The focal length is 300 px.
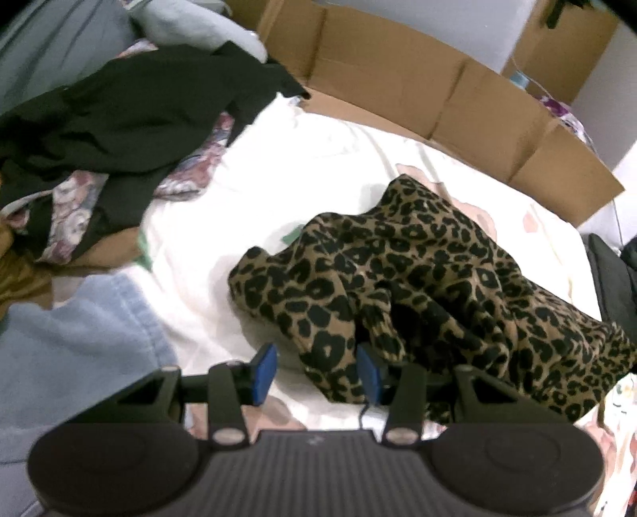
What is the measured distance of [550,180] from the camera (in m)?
0.469

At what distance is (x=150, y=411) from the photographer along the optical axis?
6.2 centimetres

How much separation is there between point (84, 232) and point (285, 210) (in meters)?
0.210

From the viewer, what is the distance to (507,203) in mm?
470

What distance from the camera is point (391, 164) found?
0.411 m

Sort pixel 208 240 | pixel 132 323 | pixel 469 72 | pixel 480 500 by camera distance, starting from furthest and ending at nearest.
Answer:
pixel 469 72 > pixel 208 240 > pixel 132 323 > pixel 480 500

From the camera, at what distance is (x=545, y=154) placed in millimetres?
437

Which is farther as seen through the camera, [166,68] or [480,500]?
[166,68]

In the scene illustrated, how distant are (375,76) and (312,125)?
233 mm

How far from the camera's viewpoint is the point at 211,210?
0.289 meters

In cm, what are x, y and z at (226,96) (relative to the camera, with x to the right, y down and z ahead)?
(-11.2, -21.8, 29.7)

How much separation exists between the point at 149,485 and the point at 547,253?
2.006ft

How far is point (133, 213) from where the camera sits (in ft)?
0.735

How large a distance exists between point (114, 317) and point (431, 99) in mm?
634

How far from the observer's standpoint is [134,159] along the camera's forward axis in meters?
0.224

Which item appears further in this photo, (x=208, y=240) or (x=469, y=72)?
(x=469, y=72)

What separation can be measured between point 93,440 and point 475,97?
0.672 metres

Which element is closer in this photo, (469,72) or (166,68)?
(166,68)

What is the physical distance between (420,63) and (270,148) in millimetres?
375

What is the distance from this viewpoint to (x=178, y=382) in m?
0.083

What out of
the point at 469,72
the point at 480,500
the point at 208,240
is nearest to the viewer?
the point at 480,500

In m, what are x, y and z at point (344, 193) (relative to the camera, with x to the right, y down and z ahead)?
(0.034, -0.102, 0.356)

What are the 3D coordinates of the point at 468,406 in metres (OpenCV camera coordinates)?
(0.041, 0.036, 0.066)
